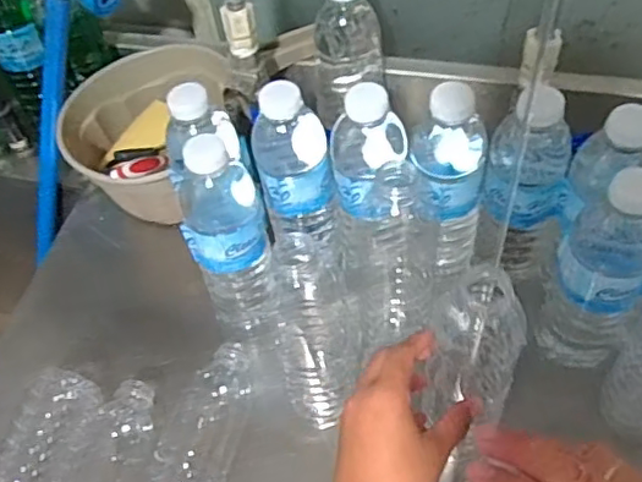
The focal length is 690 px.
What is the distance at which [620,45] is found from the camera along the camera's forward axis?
708 millimetres

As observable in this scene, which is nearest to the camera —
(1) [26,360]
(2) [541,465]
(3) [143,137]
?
(2) [541,465]

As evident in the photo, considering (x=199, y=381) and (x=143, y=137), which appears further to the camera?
(x=143, y=137)

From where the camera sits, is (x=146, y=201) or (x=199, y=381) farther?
(x=146, y=201)

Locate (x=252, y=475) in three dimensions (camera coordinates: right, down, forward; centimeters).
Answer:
(-5.7, 19.5, 55.2)

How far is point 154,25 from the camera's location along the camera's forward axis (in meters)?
0.911

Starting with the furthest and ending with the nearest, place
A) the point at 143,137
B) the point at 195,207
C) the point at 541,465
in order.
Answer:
1. the point at 143,137
2. the point at 195,207
3. the point at 541,465

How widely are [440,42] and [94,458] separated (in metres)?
0.546

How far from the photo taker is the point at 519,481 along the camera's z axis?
1.048 feet

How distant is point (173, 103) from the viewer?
20.83 inches

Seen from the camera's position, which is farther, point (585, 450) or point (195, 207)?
point (195, 207)

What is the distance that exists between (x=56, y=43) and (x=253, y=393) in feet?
1.192

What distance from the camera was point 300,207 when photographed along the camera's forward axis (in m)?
0.575

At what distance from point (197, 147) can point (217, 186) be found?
1.29 inches

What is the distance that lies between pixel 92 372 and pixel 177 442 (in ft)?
0.442

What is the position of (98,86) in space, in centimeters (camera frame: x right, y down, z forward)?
(-23.1, -15.7, 72.6)

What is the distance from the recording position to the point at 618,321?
1.709 ft

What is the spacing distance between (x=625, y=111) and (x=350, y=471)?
0.990 feet

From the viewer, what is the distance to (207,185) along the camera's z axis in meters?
0.507

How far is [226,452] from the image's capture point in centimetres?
55.0

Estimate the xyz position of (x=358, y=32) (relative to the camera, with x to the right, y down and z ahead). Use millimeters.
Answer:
(33, -180, 620)

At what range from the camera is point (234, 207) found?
0.529 m

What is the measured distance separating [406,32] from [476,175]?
0.946 ft
